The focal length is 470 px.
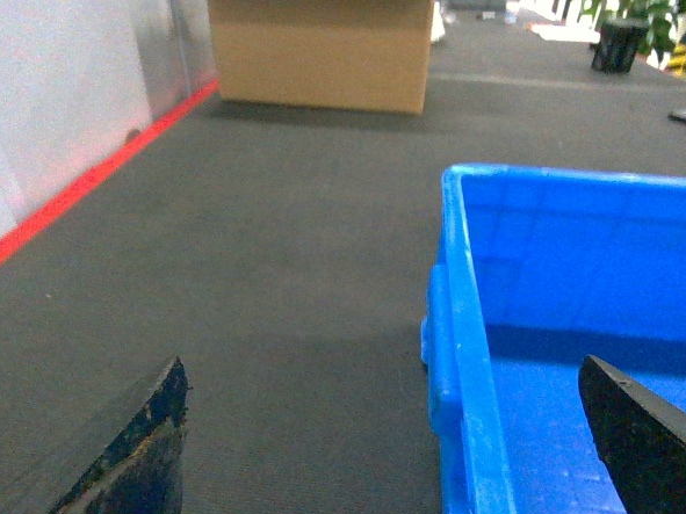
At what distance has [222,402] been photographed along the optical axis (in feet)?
1.287

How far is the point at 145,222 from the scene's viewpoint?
647mm

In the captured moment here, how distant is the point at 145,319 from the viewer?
479 mm

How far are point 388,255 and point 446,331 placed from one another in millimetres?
339

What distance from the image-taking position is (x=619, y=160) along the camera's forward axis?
862mm

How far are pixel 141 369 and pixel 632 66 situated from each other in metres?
1.641

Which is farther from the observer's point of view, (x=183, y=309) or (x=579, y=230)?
(x=183, y=309)

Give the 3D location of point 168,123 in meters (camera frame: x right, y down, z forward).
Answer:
(-0.362, -0.278, 0.987)

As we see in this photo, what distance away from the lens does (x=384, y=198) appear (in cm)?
71.0

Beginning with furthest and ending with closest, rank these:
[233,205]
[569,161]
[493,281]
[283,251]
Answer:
1. [569,161]
2. [233,205]
3. [283,251]
4. [493,281]

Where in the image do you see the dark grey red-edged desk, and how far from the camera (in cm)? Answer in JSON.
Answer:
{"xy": [276, 283], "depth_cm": 53.2}

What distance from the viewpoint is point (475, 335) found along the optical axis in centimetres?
22.6

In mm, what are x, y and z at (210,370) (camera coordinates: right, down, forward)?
(-119, 103, 422)

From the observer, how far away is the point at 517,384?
40.0cm

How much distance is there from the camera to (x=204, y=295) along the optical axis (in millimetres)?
513

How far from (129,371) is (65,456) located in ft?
1.262

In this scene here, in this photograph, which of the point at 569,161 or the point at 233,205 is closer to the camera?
the point at 233,205

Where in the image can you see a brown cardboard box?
(323, 45)

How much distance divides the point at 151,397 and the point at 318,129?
3.011ft
